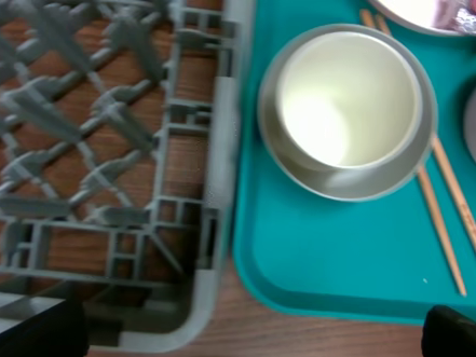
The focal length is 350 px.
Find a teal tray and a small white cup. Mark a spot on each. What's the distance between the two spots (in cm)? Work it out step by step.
Teal tray: at (338, 259), depth ≈ 27.1 cm
Small white cup: at (348, 98), depth ≈ 19.3 cm
Offset across the image ≈ 10.3 cm
Depth offset = 27.1 - 19.3 = 7.8 cm
Straight-line distance = √(offset across the image² + depth offset²) = √(10.3² + 7.8²) = 12.9 cm
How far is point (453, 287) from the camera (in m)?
0.276
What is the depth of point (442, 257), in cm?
27.7
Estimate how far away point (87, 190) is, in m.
0.245
